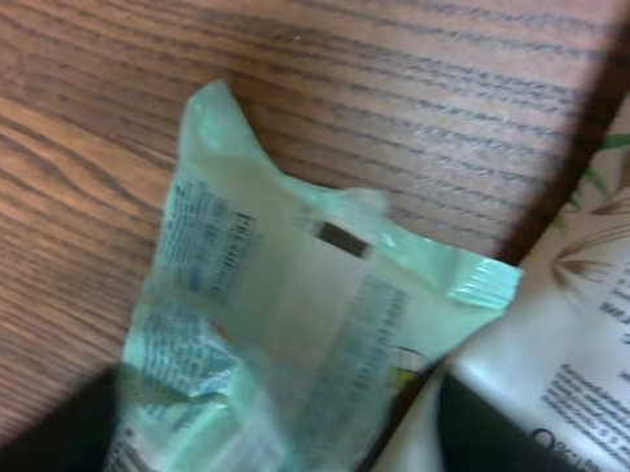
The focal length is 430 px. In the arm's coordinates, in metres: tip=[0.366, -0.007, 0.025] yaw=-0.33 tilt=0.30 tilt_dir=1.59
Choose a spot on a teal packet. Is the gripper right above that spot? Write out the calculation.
Teal packet: at (303, 306)
Going straight down, the gripper lands at: (267, 388)
Error right in the picture ≈ 0.008 m
Error up in the picture ≈ 0.021 m
Picture right, in the arm's axes = (cos(yaw), sin(yaw)) = (cos(-0.33), sin(-0.33)) = (0.946, -0.324)
Picture up, in the arm's axes = (-sin(yaw), cos(yaw)) = (0.324, 0.946)
Move = error right × picture right + error up × picture up = 0.008 × (0.946, -0.324) + 0.021 × (0.324, 0.946) = (0.014, 0.017) m
New position = tip + move = (0.366, -0.007) + (0.014, 0.017) = (0.380, 0.010) m
Length of the move = √(0.014² + 0.017²) = 0.022 m
Lined up (within 0.02 m)? 0.022 ≥ 0.02, so no
